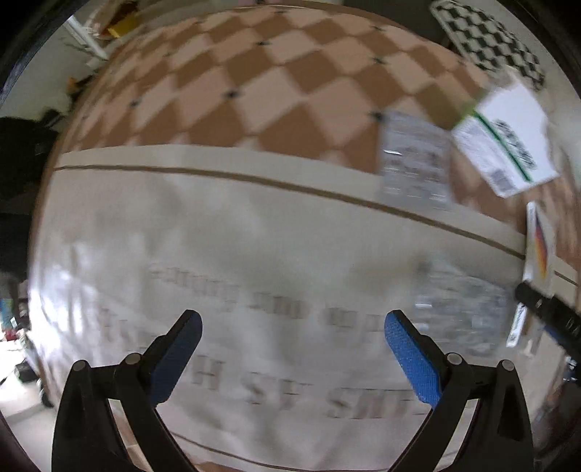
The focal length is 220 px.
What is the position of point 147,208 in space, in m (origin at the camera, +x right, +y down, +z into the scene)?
(-0.132, -0.035, 0.169)

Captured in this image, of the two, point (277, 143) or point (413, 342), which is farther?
point (277, 143)

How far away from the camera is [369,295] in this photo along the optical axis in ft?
0.482

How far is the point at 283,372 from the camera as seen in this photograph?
14.2 cm

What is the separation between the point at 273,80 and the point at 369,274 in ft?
0.627

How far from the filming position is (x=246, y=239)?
15.8cm

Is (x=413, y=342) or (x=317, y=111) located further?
(x=317, y=111)

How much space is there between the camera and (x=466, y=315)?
12.9 centimetres

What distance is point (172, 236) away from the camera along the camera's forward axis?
16.5 centimetres

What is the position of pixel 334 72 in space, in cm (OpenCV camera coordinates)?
(4.1, -16.8, 16.4)

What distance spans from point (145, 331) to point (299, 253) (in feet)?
0.499

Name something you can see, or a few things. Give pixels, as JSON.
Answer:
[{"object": "black-and-white checkered board", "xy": [487, 40]}, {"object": "brown checkered cloth", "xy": [254, 80]}]

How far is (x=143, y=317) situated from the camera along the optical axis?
157mm

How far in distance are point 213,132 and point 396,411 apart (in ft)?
0.907

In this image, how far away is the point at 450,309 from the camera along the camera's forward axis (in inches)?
5.24

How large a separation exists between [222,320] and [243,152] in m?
0.130

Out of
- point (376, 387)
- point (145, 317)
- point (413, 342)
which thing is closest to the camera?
point (413, 342)

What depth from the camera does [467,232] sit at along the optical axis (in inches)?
5.56
